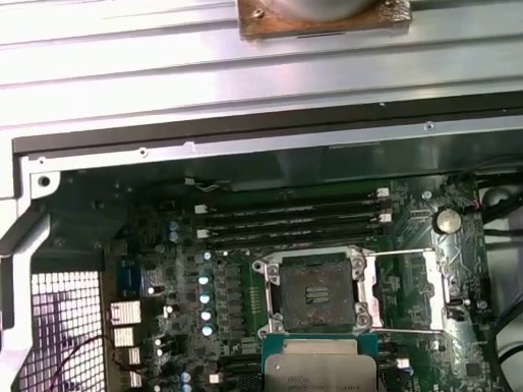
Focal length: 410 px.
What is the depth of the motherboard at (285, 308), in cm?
32.6
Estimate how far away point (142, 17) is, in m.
0.374
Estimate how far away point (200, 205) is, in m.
0.328
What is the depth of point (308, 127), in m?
0.192
